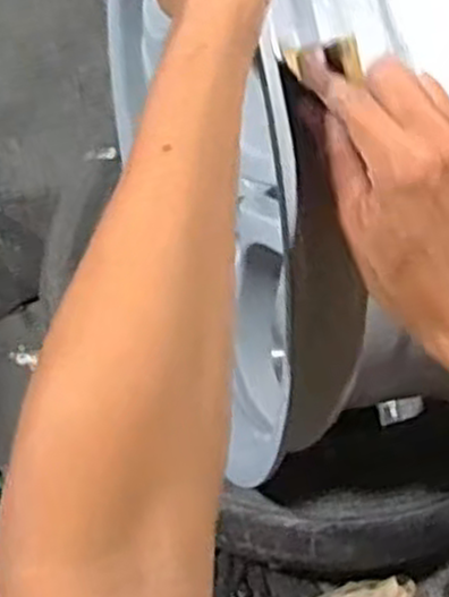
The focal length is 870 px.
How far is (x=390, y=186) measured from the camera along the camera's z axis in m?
0.390

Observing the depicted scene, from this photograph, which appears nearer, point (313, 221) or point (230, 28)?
point (230, 28)

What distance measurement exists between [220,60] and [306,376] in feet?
0.629

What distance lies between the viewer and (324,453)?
89.2 centimetres

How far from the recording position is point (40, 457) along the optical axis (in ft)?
0.972

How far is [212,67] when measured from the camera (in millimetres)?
364

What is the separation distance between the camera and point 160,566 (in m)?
0.292

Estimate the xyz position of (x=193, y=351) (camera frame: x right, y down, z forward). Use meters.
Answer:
(-0.011, 0.020, 0.332)

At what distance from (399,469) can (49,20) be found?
736mm

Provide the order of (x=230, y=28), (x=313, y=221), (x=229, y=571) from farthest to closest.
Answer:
(x=229, y=571), (x=313, y=221), (x=230, y=28)

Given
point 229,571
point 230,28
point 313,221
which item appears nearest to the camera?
point 230,28

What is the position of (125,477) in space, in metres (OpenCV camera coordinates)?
(-0.033, 0.060, 0.301)

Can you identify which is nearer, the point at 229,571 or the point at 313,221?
the point at 313,221

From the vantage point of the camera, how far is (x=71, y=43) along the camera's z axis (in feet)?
3.790

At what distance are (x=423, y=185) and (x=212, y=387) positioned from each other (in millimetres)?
135

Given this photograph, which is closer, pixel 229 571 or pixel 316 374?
pixel 316 374

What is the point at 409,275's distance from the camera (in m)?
0.401

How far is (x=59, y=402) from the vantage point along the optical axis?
30.5 cm

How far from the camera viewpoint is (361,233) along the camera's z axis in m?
0.414

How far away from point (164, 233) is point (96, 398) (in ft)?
0.225

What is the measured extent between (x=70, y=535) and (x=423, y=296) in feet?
0.648

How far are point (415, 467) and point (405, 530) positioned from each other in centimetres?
18.6

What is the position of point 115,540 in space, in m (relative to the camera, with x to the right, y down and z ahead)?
(-0.035, 0.079, 0.292)
